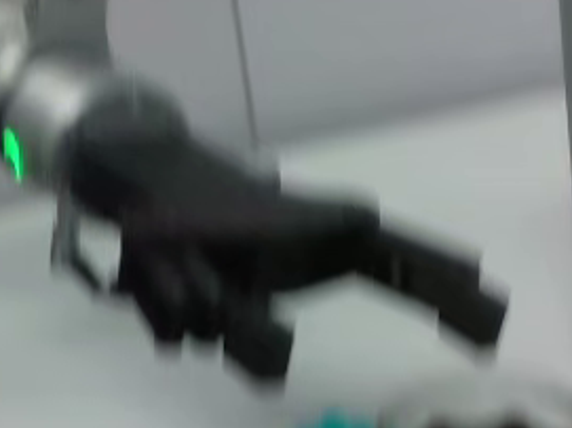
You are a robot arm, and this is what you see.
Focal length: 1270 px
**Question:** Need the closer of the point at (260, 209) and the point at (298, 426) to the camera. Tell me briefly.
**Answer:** The point at (260, 209), I think.

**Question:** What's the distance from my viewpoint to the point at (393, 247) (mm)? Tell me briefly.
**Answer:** About 453 mm from the camera.

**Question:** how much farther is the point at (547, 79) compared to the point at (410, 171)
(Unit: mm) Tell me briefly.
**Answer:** By about 147 mm.

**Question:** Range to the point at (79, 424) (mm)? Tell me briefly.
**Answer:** 568 mm.

